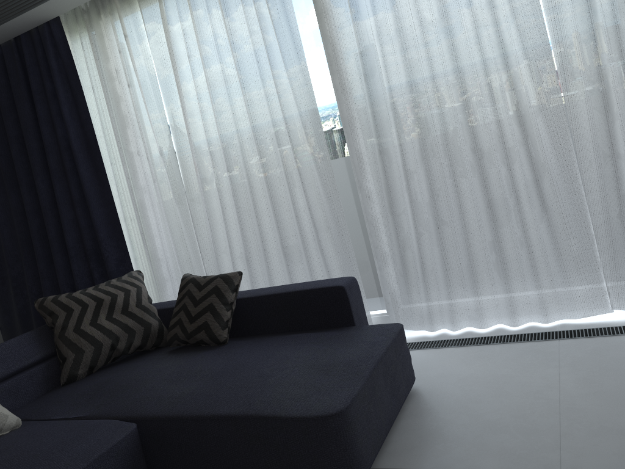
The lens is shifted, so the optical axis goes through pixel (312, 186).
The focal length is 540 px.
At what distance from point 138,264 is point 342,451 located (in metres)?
2.62

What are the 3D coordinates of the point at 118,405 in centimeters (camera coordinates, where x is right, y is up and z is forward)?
(-80, -90, 222)

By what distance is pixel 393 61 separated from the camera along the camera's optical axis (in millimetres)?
2993

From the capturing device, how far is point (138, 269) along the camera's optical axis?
3.98m

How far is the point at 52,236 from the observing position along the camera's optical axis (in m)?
4.14

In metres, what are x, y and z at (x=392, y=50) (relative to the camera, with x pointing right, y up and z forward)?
(0.45, 0.75, 2.99)

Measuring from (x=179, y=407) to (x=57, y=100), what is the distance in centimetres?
284

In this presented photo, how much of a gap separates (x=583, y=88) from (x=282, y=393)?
2004 mm

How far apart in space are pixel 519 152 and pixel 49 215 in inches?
134

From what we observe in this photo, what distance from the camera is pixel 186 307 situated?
9.30 feet

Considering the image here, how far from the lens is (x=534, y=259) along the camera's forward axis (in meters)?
2.78

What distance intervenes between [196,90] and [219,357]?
181 centimetres

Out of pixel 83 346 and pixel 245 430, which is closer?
pixel 245 430

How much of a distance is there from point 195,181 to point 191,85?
0.65m

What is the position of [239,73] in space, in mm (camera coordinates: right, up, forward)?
(-455, 703, 3364)

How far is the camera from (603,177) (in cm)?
263

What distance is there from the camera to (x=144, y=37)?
12.1 feet

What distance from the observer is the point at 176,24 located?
141 inches

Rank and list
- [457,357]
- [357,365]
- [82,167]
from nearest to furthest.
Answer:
[357,365]
[457,357]
[82,167]

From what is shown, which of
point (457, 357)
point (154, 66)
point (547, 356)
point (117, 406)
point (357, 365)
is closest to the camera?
point (357, 365)

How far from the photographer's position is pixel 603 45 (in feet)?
8.37

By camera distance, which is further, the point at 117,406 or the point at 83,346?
the point at 83,346

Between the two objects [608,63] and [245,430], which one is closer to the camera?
[245,430]
